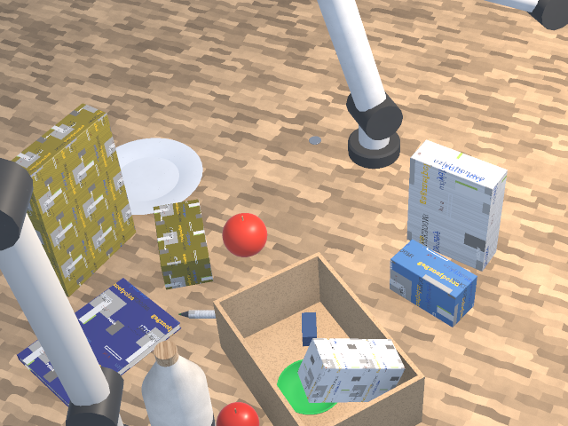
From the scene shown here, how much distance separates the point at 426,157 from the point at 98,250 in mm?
617

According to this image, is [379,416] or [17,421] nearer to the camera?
[379,416]

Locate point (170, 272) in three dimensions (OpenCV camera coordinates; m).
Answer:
(-0.200, 0.104, 1.676)

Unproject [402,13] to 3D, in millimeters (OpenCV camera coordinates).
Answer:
(287, -483, 2295)

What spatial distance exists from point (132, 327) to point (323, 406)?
364mm

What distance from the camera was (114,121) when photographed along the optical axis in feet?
6.778

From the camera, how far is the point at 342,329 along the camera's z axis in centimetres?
161.3

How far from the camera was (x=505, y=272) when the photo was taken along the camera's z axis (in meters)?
1.685

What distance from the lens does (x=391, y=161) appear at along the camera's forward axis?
1.900 m

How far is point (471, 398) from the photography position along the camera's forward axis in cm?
150.2

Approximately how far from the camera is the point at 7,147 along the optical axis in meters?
2.023

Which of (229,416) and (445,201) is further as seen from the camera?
(445,201)

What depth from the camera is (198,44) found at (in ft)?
7.398

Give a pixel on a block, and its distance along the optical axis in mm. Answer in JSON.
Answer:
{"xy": [308, 327], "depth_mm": 1589}

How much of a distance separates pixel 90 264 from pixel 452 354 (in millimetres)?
666

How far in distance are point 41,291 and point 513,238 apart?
0.933m

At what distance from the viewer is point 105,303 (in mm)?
1674

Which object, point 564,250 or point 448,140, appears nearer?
point 564,250
